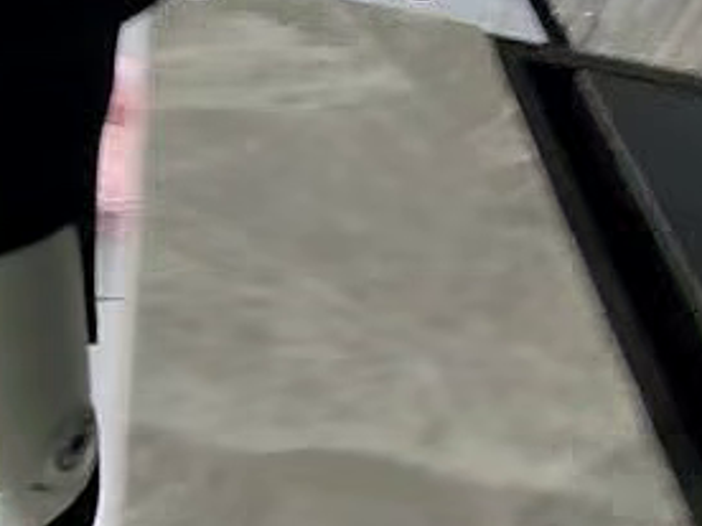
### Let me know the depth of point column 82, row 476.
9.6 cm.

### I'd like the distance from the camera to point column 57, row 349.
8.2 cm.

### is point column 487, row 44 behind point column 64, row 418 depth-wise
Yes.

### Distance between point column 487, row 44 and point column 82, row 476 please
28.3 cm.

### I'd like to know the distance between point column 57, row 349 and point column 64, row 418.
1.1 cm.

